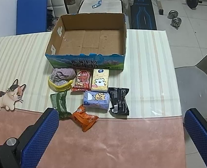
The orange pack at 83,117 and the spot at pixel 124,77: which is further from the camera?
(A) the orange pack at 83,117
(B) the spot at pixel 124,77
(B) the spot at pixel 124,77

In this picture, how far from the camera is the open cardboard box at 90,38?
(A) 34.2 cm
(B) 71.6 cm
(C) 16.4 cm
(B) 71.6 cm

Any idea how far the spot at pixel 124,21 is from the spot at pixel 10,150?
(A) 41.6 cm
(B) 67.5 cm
(B) 67.5 cm

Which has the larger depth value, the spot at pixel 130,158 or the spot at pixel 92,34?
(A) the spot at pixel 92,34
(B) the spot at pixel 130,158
(A) the spot at pixel 92,34

